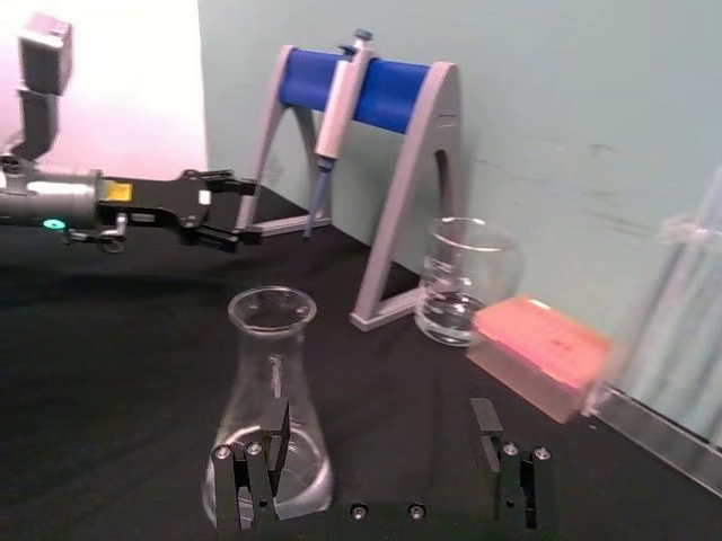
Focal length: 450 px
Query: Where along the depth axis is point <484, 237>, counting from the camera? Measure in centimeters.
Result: 48.5
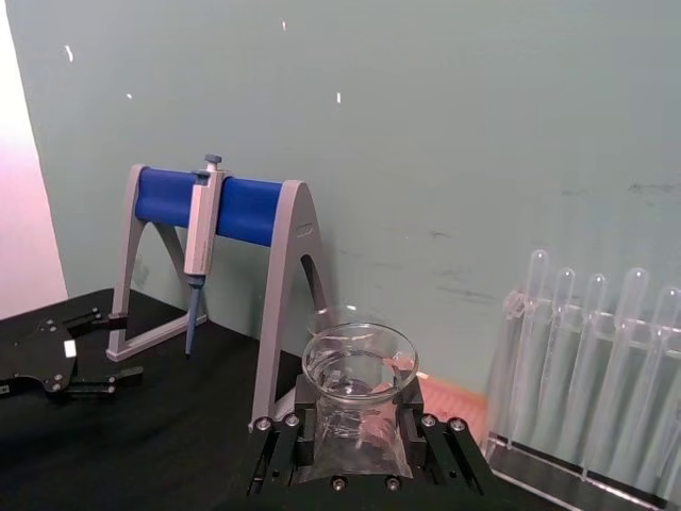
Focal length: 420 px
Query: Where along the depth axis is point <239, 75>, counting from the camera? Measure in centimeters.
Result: 55.3
